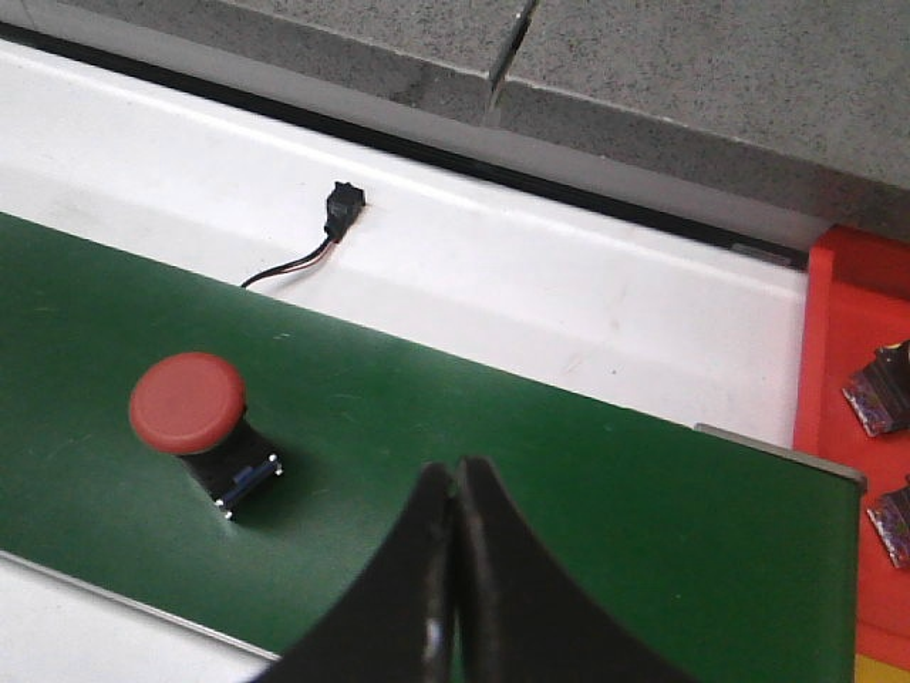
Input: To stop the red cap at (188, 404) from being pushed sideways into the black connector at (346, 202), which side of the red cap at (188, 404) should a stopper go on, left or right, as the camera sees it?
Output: right
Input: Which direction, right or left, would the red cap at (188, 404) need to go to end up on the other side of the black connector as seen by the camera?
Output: right
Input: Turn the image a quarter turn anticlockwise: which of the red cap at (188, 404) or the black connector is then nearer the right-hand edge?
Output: the red cap
